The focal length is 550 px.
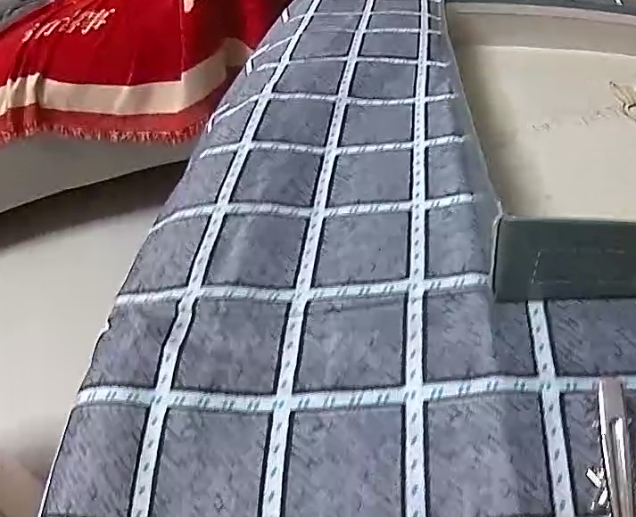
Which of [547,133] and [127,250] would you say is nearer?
[547,133]

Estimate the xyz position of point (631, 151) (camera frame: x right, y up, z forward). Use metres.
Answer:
(0.132, 0.054, 0.213)

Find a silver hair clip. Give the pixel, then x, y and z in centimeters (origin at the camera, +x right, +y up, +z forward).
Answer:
(622,498), at (7.6, -6.0, 11.4)

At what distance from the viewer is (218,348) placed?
17.5 centimetres

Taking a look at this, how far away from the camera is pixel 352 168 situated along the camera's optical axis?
235 mm

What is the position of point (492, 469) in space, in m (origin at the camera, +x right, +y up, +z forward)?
(0.044, -0.054, 0.129)

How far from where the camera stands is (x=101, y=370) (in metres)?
0.17

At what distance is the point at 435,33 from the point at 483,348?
23.8cm

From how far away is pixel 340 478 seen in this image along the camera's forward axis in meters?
0.14

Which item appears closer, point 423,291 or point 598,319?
point 598,319

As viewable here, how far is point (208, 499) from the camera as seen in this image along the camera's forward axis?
140mm

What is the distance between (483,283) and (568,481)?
0.07 m

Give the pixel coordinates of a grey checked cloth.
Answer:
(337,365)

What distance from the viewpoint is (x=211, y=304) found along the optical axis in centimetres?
18.8

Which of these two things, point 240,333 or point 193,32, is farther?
point 193,32

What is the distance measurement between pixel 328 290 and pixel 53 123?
92.4 cm

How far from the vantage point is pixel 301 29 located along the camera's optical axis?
0.34 metres

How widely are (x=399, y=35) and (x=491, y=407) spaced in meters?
0.26

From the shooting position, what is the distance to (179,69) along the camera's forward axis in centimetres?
84.8
